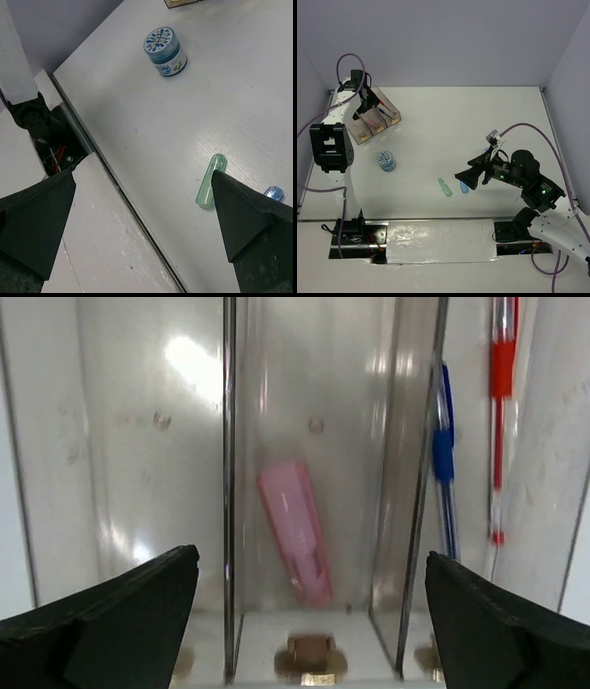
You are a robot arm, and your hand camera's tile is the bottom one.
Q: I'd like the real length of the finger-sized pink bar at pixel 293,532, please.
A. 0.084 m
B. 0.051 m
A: A
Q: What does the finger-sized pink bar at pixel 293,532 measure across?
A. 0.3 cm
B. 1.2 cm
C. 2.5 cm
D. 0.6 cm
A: C
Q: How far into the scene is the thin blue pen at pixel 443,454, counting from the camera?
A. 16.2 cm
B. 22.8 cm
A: B
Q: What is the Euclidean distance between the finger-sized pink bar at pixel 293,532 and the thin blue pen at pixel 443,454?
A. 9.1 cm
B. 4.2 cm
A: A
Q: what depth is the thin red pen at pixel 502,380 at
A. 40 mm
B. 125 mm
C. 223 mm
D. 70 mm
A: C
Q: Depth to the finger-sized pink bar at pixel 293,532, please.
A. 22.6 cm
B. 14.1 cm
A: A
